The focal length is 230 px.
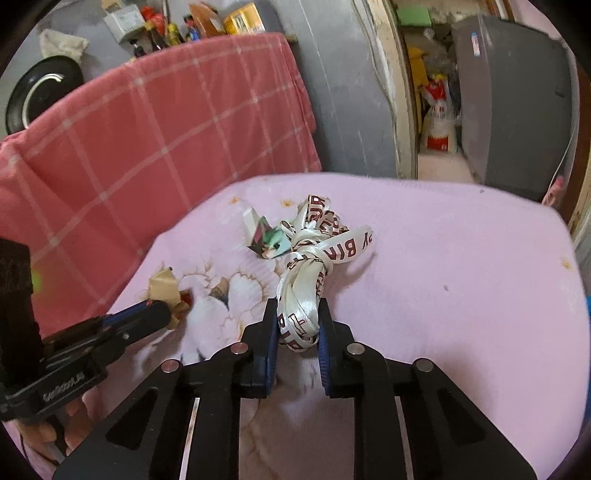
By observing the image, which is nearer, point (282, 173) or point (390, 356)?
point (390, 356)

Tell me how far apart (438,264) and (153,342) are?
0.220 meters

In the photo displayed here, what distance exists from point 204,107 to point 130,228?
8.15 inches

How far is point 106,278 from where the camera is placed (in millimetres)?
217

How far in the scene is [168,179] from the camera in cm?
27.3

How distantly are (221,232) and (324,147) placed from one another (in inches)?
21.14

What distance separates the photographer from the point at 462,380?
7.3cm

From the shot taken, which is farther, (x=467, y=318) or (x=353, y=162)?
(x=353, y=162)

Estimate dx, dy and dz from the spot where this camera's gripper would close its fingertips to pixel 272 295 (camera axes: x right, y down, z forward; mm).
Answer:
(-15, -3, 21)

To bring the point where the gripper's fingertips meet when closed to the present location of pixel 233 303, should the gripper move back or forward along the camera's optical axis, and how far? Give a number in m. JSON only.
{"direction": "forward", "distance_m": 0.025}

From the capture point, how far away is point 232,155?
14.12 inches

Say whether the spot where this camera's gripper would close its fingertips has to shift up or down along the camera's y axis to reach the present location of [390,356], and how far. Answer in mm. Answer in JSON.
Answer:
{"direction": "down", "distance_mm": 20}

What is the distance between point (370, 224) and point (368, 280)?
56 millimetres

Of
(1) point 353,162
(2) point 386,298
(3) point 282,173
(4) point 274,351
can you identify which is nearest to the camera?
(4) point 274,351

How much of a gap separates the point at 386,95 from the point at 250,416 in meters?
0.641

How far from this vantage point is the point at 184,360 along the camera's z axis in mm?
130

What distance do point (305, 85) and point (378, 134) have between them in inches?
9.70

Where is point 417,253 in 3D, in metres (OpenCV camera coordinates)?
(0.085, 0.005, 0.140)

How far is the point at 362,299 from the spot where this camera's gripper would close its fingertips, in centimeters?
4.1

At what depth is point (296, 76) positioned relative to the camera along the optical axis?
0.432m

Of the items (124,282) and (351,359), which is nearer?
(351,359)

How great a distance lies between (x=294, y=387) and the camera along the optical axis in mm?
97

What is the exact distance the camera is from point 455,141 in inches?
41.49

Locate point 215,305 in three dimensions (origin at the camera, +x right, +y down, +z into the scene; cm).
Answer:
(-5.7, 4.4, 15.7)

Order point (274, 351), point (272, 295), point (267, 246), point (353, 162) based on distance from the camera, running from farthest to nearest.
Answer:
point (353, 162) > point (267, 246) > point (272, 295) > point (274, 351)

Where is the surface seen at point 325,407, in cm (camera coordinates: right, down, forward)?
(1.6, 7.7, 8.8)

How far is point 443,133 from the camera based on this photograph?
105.5 cm
